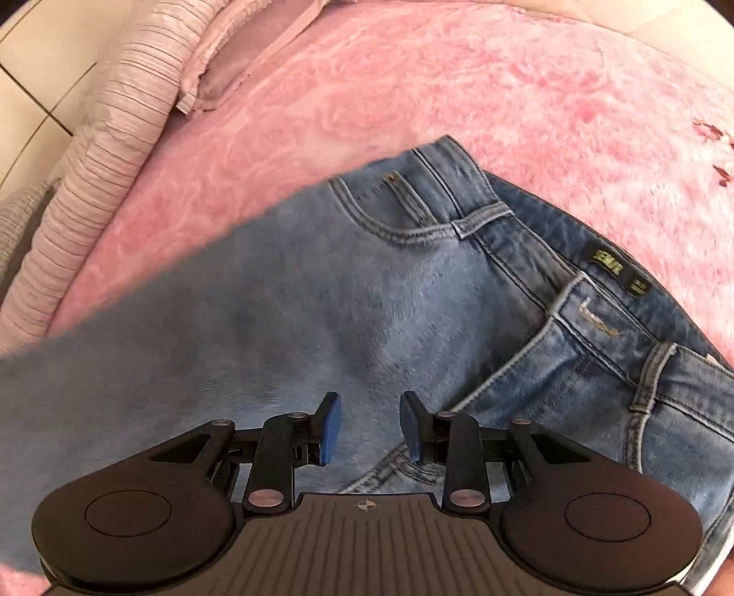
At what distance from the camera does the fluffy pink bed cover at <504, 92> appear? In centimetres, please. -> 28.9 centimetres.
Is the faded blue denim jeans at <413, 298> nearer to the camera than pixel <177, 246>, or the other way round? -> The faded blue denim jeans at <413, 298>.
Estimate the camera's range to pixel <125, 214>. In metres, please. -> 0.465 metres.
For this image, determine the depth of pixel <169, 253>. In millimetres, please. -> 379 millimetres.
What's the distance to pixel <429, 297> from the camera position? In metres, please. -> 0.209 metres.
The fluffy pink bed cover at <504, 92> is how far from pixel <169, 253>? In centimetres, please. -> 43.5 centimetres.
